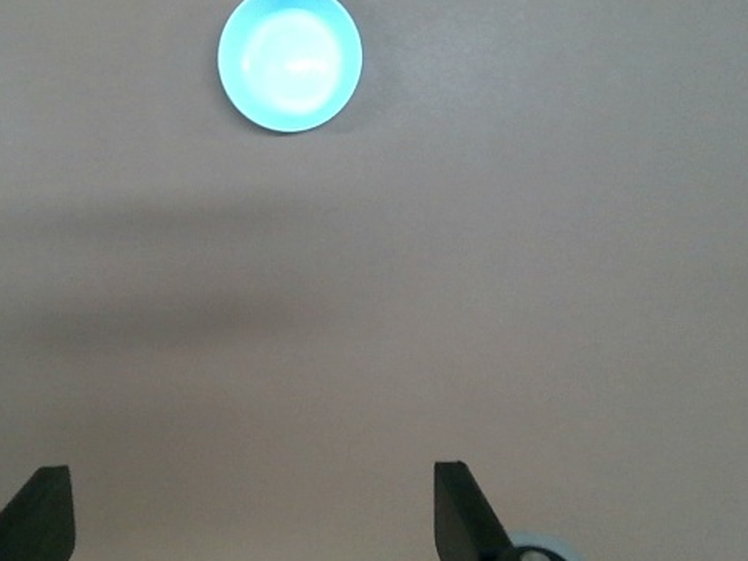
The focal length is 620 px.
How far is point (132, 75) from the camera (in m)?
0.559
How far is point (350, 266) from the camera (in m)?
0.589
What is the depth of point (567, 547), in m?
0.636
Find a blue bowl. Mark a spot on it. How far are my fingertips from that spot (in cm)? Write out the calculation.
Where the fingertips would meet: at (254, 474), depth ≈ 16.4 cm
Blue bowl: at (291, 59), depth ≈ 55.1 cm
Forward = object depth - fingertip depth = 55.1 - 16.4 = 38.7 cm
Right of the fingertips ≈ 0.8 cm
Down from the fingertips ≈ -23.1 cm
Total distance = sqrt(forward^2 + right^2 + down^2) = sqrt(38.7^2 + 0.8^2 + (-23.1)^2) = 45.1 cm
